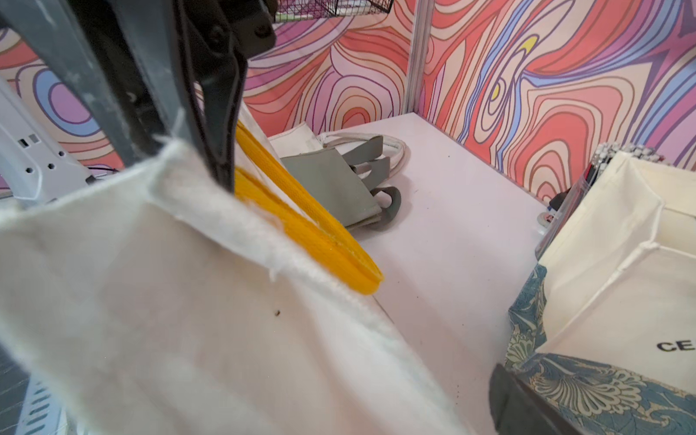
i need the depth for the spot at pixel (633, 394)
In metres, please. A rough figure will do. Roughly 0.28m from the viewpoint.
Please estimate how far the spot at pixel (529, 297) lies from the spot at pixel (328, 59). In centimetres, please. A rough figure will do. The distance is about 67cm.
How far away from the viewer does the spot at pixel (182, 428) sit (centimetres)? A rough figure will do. That's 7cm.
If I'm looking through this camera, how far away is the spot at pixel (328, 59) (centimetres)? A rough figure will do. Roughly 75cm from the viewpoint.
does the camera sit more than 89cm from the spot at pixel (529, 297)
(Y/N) N.
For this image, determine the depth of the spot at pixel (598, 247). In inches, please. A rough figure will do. It's 10in away.
